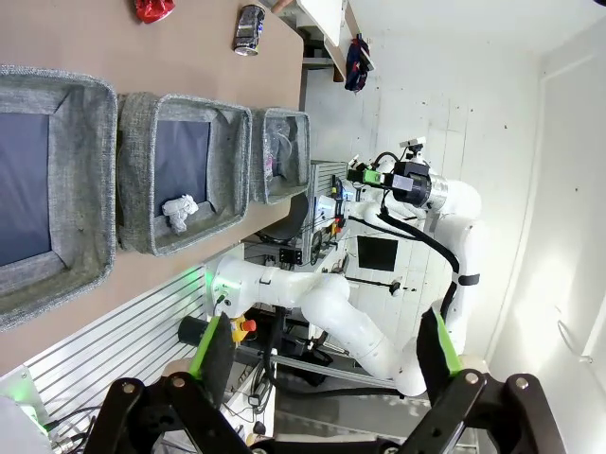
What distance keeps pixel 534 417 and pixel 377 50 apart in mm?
3703

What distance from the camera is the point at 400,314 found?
146.66 inches

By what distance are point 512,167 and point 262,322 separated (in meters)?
2.834

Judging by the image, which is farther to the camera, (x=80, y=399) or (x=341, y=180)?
(x=341, y=180)

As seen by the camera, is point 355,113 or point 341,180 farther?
point 355,113

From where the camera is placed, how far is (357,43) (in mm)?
2378

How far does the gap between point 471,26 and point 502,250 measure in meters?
2.292

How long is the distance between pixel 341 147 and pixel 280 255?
1.823 meters

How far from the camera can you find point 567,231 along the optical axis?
7.122ft

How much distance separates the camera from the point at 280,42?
2.805ft

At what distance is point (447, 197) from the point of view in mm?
730

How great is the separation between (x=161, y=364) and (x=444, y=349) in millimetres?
868

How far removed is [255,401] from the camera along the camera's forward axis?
3.649ft

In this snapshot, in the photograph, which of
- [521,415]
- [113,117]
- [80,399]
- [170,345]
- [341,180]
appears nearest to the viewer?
[521,415]

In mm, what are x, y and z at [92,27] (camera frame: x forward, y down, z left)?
(316, -258, 272)

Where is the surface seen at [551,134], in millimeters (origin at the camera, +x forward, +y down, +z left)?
(2564, -912, -2291)

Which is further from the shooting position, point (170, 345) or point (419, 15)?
point (419, 15)

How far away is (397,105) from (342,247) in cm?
166.1

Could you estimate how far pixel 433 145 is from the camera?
3.267 metres

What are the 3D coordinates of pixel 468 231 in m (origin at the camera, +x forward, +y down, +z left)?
(0.703, -0.001, -0.354)

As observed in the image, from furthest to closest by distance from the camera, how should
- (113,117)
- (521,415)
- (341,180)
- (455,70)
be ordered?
(455,70), (341,180), (113,117), (521,415)

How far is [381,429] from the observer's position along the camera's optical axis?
9.611 ft

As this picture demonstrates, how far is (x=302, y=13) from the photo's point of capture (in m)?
1.207
